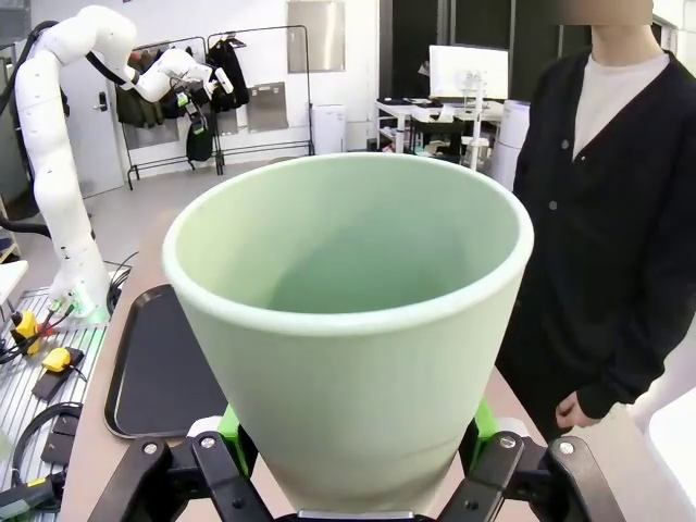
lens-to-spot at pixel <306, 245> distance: 124 mm
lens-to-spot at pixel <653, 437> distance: 385 mm
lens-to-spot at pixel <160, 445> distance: 92 mm
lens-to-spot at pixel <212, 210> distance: 97 mm
